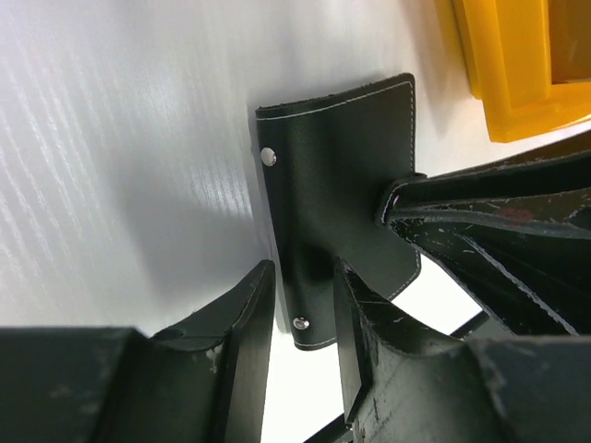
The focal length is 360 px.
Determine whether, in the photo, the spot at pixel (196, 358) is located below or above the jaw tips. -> The spot at pixel (196, 358) appears below the jaw tips in the photo.
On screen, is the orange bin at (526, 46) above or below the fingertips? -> In the picture, the orange bin at (526, 46) is above the fingertips.
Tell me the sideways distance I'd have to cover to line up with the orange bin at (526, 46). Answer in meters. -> That's 0.094 m right.
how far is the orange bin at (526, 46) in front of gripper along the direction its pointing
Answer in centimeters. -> 7.3 cm ahead.
